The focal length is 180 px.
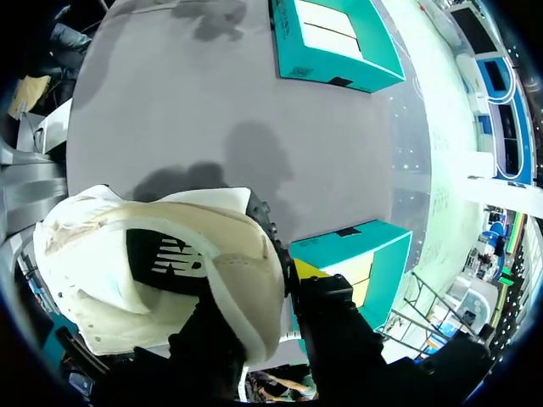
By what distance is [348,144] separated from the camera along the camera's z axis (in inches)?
16.96

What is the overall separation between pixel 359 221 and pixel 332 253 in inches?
7.48

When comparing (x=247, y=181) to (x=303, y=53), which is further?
(x=247, y=181)

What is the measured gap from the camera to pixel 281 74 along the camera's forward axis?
351 millimetres

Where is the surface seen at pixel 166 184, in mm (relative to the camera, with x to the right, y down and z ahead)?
(-230, -23, 331)

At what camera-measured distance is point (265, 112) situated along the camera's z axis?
0.365 m

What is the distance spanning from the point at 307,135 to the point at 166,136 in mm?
315

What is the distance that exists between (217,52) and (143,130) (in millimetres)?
248

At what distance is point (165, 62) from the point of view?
0.909ft

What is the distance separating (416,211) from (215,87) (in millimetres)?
805

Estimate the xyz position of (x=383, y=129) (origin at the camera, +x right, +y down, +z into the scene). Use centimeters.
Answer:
(33.8, -20.6, 46.0)

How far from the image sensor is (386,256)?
45.0 cm

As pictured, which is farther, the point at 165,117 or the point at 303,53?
the point at 165,117

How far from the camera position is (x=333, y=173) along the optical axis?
16.96 inches

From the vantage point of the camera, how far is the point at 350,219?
466mm

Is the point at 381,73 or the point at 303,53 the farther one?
the point at 381,73

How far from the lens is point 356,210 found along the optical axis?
1.532ft
